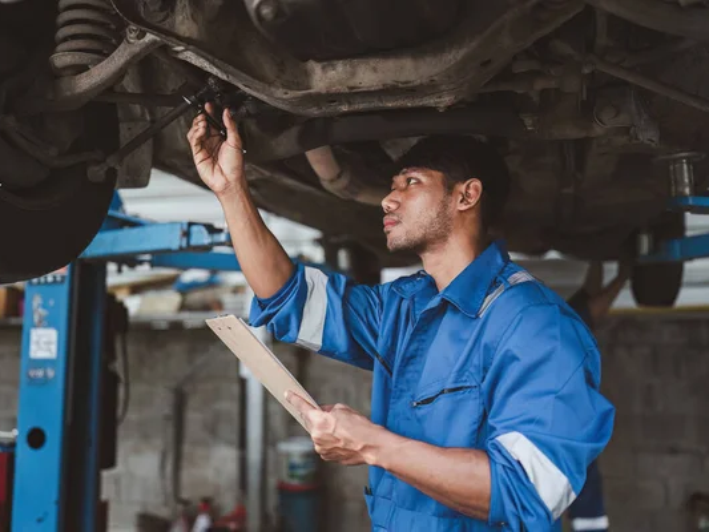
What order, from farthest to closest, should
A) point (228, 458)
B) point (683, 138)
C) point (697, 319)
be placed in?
point (228, 458) → point (697, 319) → point (683, 138)

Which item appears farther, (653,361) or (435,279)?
(653,361)

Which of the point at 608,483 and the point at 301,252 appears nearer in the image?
the point at 608,483

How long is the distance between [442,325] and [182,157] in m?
0.89

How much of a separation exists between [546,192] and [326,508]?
288 centimetres

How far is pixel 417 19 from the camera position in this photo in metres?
1.05

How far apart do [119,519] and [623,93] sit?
4.38m

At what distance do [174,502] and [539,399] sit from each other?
4.02 m

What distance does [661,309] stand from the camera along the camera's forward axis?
3796 millimetres

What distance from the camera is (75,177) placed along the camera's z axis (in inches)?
59.4

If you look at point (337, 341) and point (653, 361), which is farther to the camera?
point (653, 361)

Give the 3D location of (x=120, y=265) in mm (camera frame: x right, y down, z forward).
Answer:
(-813, -2, 2402)

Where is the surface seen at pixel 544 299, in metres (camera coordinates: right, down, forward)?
(0.33, 0.06, 1.18)

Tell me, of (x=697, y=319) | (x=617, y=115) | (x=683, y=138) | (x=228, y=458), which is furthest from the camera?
(x=228, y=458)

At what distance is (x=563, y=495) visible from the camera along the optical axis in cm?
98

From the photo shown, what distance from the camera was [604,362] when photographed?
154 inches

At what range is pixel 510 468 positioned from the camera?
3.15ft

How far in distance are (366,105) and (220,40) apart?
275mm

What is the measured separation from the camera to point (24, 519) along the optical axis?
2.03 meters

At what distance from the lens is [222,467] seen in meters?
4.52

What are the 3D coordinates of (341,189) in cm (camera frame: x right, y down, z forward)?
(-3, -20, 175)

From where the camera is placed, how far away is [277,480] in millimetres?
4394

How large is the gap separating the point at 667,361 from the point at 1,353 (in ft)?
14.2
